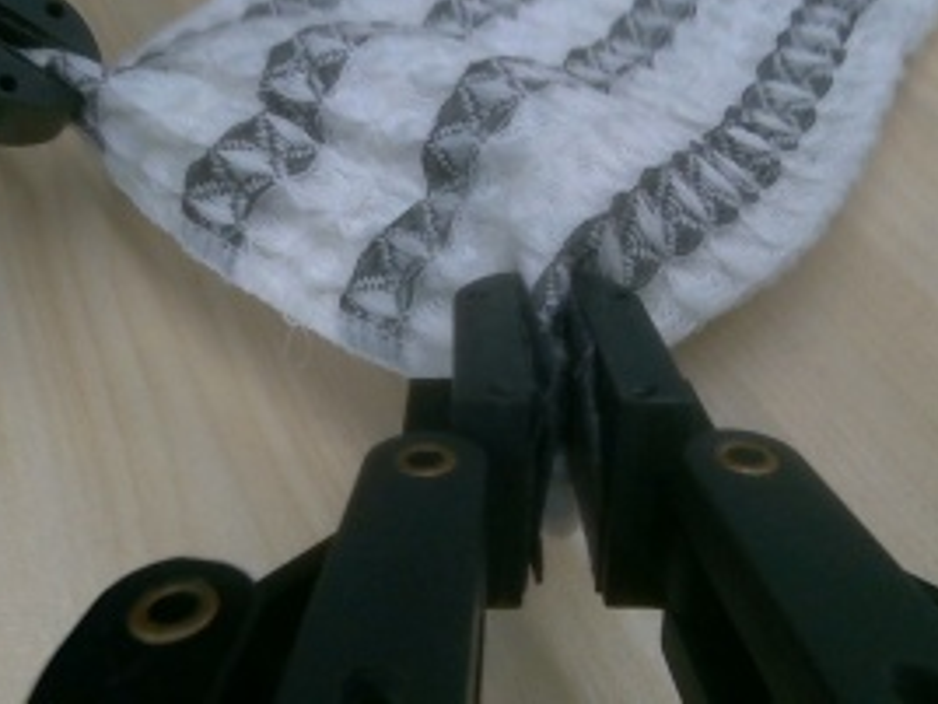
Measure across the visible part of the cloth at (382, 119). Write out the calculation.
Actual size ≈ 15.0 cm
Edges: (85, 119), (880, 119)
Size in the image = 880 - 85 = 795 px
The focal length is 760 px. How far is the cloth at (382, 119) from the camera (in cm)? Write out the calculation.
Depth = focal length * actual size / size in the image = 760 * 15.0 / 795 = 14.3 cm
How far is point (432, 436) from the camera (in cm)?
7.1
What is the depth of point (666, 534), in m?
0.07
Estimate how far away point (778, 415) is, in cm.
12.9
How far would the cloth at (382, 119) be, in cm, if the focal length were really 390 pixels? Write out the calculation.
Depth = focal length * actual size / size in the image = 390 * 15.0 / 795 = 7.4 cm
